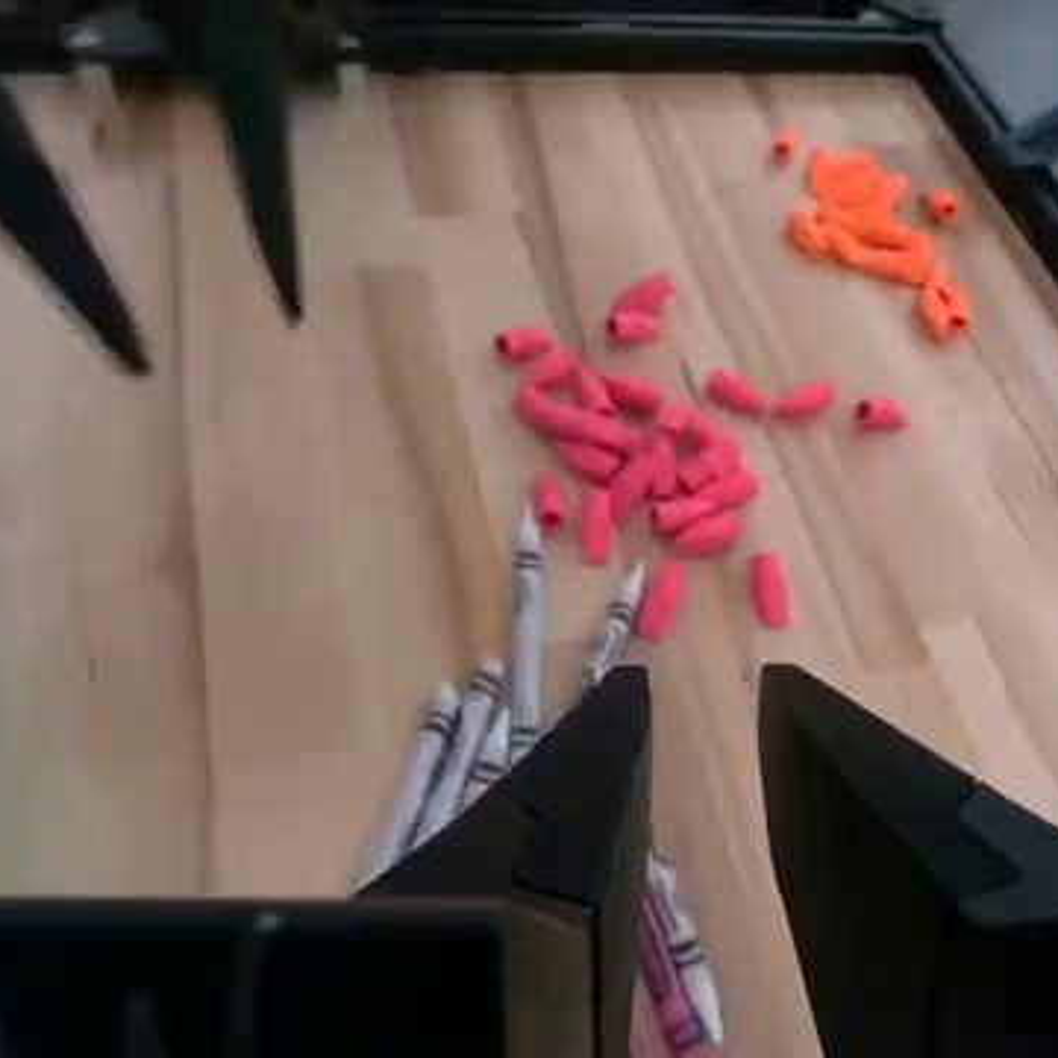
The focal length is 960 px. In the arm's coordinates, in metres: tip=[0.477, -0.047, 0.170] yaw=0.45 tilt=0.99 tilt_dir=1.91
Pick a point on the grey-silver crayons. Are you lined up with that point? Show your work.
Grey-silver crayons: at (477, 715)
Where the gripper would land, going straight down: (557, 993)
Error right in the image ≈ -0.028 m
Error up in the image ≈ 0.073 m
Image right, in the arm's axes = (cos(yaw), sin(yaw)) = (cos(0.45), sin(0.45)) = (0.900, 0.435)
Image up, in the arm's axes = (-sin(yaw), cos(yaw)) = (-0.435, 0.900)
Move = error right × image right + error up × image up = -0.028 × (0.900, 0.435) + 0.073 × (-0.435, 0.900) = (-0.057, 0.054) m
Goal = tip + move = (0.477, -0.047) + (-0.057, 0.054) = (0.420, 0.007) m
Distance to move = √((-0.057)² + 0.054²) = 0.079 m
Lined up (within 0.02 m)? 0.079 ≥ 0.02, so no
